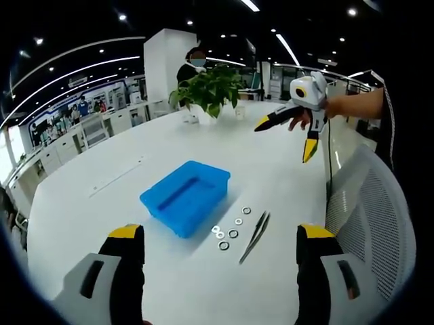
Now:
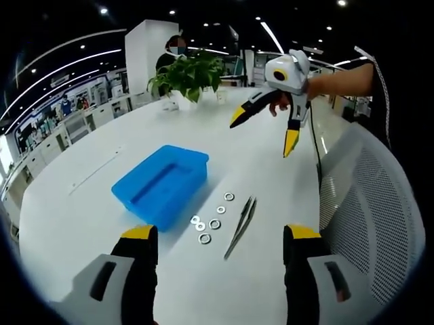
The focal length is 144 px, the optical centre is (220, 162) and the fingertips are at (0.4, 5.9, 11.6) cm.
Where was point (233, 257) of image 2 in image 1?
[248, 263]
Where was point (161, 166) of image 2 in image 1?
[185, 179]
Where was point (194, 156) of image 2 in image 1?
[217, 173]
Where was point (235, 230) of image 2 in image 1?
[250, 240]
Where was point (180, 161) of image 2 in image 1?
[203, 176]
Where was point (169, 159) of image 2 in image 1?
[193, 173]
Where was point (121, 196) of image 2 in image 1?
[149, 203]
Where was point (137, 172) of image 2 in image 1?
[164, 184]
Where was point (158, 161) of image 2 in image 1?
[182, 175]
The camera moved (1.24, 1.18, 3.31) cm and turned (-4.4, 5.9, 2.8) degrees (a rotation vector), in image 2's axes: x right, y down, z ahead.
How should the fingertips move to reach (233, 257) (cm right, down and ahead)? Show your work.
Match in image 1: (248, 263)
Lens distortion: too large to triangulate
Depth ≈ 16.4 cm
Right of the camera ≈ 1.9 cm
Down from the camera ≈ 12.9 cm
Offset = (right, down, depth) - fingertips = (1.9, 12.9, 16.4) - (0.4, 5.9, 11.6) = (1.5, 7.0, 4.8) cm
If I closed now, would that point be between the fingertips? no
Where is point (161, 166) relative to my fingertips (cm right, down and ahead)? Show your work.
Match in image 1: (185, 179)
Lens distortion: small
Corrected for the turn = (185, 179) rotated by (4.4, -5.9, -2.8) degrees = (170, 170)
Disparity in x = 170 - 161 = 9 px, too small to triangulate
Depth ≈ 31.0 cm
Right of the camera ≈ -13.4 cm
Down from the camera ≈ 0.8 cm
Offset = (right, down, depth) - fingertips = (-13.4, 0.8, 31.0) - (0.4, 5.9, 11.6) = (-13.8, -5.1, 19.4) cm
If I closed now, would that point be between the fingertips? no
